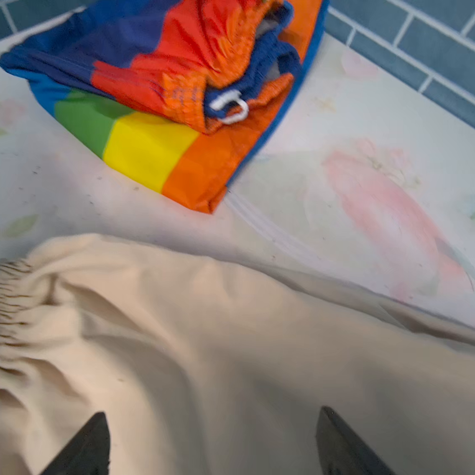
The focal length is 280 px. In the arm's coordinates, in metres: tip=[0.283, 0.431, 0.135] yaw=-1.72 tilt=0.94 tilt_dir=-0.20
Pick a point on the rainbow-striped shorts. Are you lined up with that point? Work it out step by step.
Rainbow-striped shorts: at (169, 95)
Where the gripper would land if it went straight down: (193, 414)
Gap right in the picture ≈ -0.026 m
Gap up in the picture ≈ 0.239 m
Picture right, in the arm's axes = (cos(yaw), sin(yaw)) = (cos(-1.72), sin(-1.72)) = (-0.149, -0.989)
Picture up, in the arm's axes = (-sin(yaw), cos(yaw)) = (0.989, -0.149)
Move = gap right × picture right + gap up × picture up = -0.026 × (-0.149, -0.989) + 0.239 × (0.989, -0.149) = (0.240, -0.010) m
New position = tip + move = (0.283, 0.431) + (0.240, -0.010) = (0.523, 0.421) m
Length of the move = √(0.240² + (-0.010)²) = 0.240 m
Lined up (within 0.02 m)? 0.240 ≥ 0.02, so no
